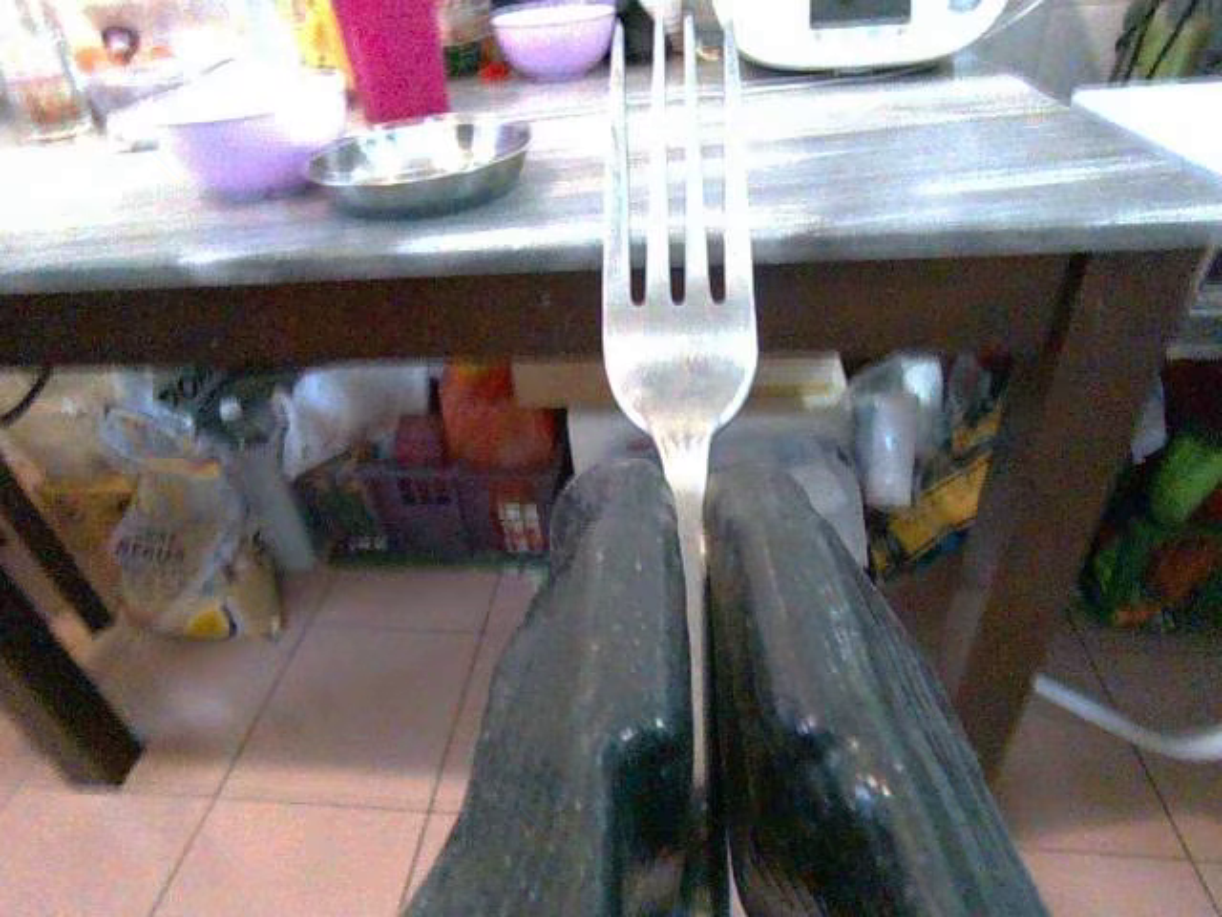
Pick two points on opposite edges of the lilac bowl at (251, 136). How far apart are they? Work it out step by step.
True span ≈ 11.4 cm
Endpoints: (169, 139), (341, 134)
Span in the image = sqrt((341 - 169)^2 + (139 - 134)^2) = 172 px
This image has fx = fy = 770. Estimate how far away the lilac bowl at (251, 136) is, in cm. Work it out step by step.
Distance = focal length * true span / span in the image = 770 * 11.4 / 172 = 51.0 cm
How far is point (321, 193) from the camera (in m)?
0.557
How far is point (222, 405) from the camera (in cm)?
108.1
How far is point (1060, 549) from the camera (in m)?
0.575
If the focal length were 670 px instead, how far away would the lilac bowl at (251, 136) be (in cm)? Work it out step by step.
Distance = focal length * true span / span in the image = 670 * 11.4 / 172 = 44.4 cm
